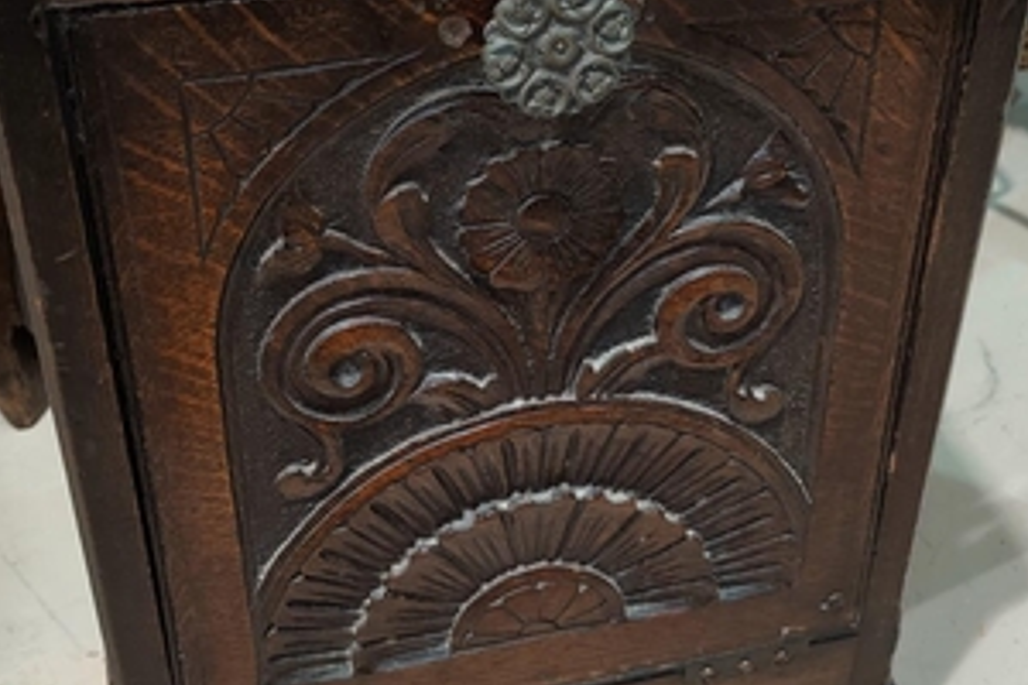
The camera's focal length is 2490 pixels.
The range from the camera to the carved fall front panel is 86.4 cm.
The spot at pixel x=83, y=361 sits 83.6 cm from the camera.
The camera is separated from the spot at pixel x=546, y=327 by 87.3 cm.
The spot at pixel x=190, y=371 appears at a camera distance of 84.9 cm.
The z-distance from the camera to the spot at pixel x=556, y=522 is 93.4 cm.
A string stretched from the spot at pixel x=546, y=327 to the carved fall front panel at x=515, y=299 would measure 1.7 cm.
